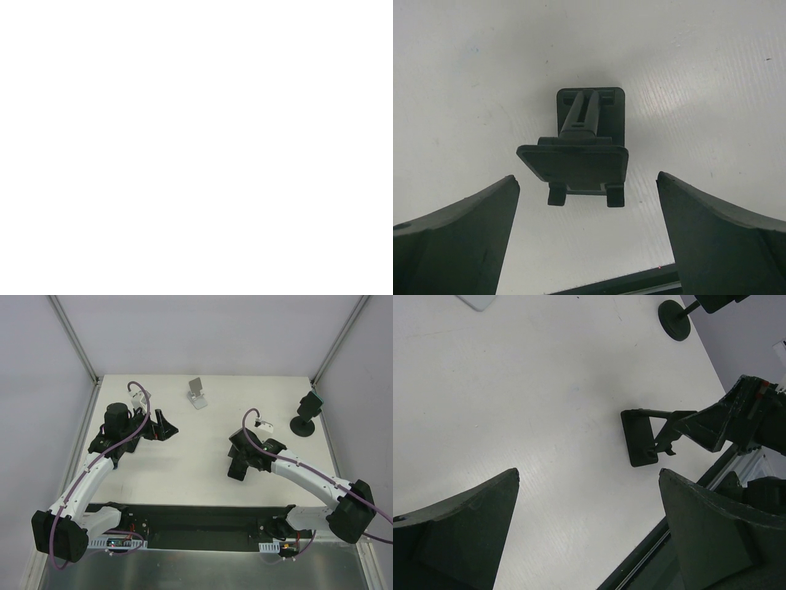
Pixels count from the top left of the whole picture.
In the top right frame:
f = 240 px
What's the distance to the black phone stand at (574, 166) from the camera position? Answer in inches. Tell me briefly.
I'd say 6.4 inches.
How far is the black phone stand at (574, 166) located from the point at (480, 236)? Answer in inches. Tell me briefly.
Estimated: 3.1 inches.
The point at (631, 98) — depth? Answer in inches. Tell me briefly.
9.5 inches.
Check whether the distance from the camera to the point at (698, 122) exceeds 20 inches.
No
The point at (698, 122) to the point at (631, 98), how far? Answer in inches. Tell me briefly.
The distance is about 2.8 inches.
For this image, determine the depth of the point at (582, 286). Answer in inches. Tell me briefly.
Roughly 11.6 inches.
